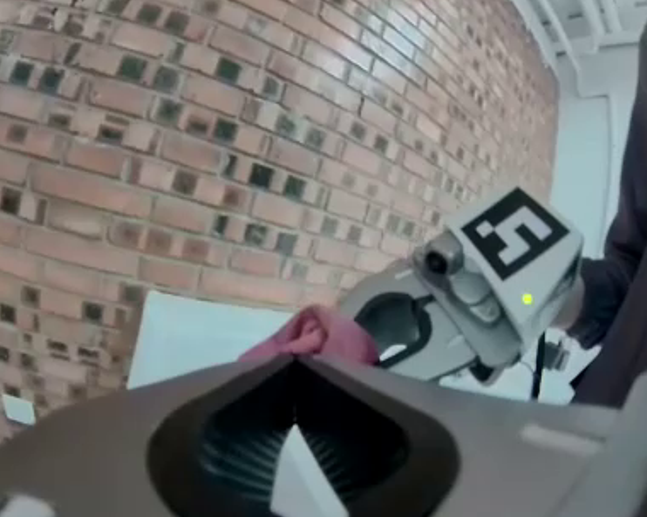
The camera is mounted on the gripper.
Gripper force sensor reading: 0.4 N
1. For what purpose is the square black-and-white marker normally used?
Visual tracking and pose estimation
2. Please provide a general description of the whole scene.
The view looks past a dark gripper in the foreground towards a pink fabric-like item and a second, grey device bearing a black-and-white square marker. A patterned brick wall fills much of the background, and a person in dark clothing is partly visible at the right.
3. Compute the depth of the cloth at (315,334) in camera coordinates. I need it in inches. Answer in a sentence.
The distance between the lens and the cloth at (315,334) is 5.7 inches.
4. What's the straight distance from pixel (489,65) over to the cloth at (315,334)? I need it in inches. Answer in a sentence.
Pixel (489,65) and the cloth at (315,334) are 49.4 inches apart.
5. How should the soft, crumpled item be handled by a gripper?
Pinch a fold gently and lift slowly
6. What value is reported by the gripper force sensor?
0.4 N
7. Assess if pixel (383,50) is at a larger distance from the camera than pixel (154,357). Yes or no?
yes
